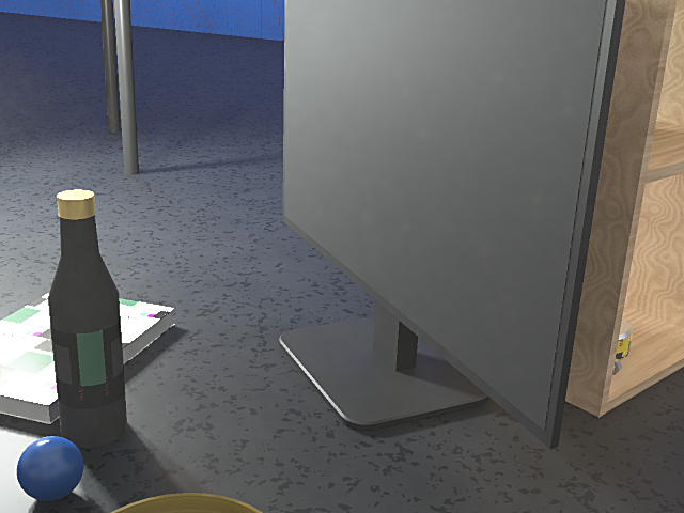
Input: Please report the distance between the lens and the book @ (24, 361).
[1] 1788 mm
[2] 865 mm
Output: [2] 865 mm
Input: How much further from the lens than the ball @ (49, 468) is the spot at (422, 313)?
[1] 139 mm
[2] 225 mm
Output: [1] 139 mm
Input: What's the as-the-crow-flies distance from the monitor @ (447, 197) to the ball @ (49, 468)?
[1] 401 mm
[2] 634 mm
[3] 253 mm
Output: [1] 401 mm
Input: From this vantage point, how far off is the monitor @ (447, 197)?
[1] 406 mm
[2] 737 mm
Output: [2] 737 mm
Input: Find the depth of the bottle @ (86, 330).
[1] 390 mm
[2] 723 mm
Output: [2] 723 mm
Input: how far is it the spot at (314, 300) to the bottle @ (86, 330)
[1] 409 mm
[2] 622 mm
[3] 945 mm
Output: [1] 409 mm
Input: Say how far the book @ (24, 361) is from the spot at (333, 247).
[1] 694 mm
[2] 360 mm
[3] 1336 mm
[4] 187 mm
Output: [2] 360 mm
